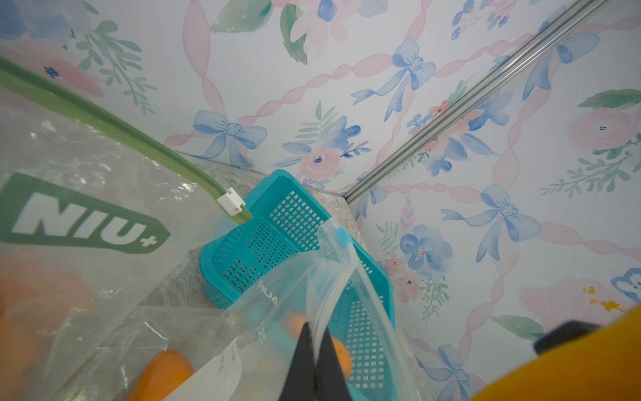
I'm trying to figure out if the spot at pixel (419, 258) or the spot at pixel (176, 253) is closer to the camera. Which? Answer in a sentence.
It's the spot at pixel (176, 253).
Tell me whether the spot at pixel (293, 244) is closer to the camera than the spot at pixel (437, 278). Answer yes or no.
yes
Estimate the distance between the camera and the spot at pixel (470, 112). Measure in m. Round it. Answer in a sentence.
I'd say 0.63 m.
does the spot at pixel (160, 37) sit further than 0.2 m away from the lens
Answer yes or no.
yes
